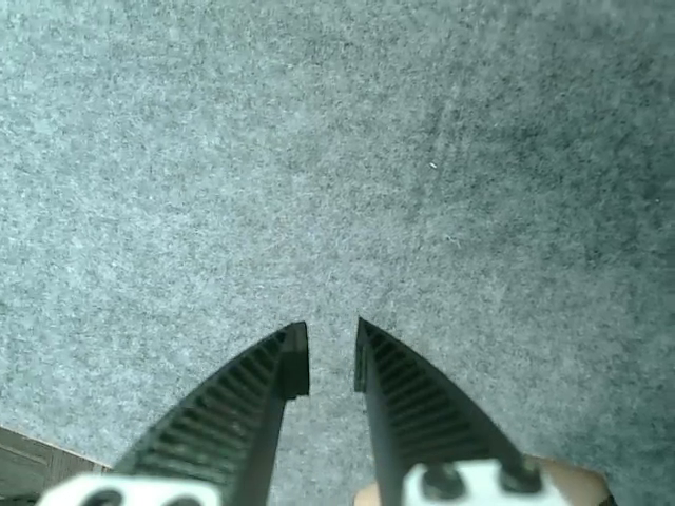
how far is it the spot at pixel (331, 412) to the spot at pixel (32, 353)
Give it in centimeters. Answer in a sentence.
The straight-line distance between the spot at pixel (331, 412) and the spot at pixel (32, 353) is 18.1 cm.

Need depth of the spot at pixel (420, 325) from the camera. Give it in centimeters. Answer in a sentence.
In camera coordinates, the spot at pixel (420, 325) has a depth of 24.2 cm.

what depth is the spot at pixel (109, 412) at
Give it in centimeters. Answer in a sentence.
Looking through the camera, the spot at pixel (109, 412) is about 28.0 cm away.

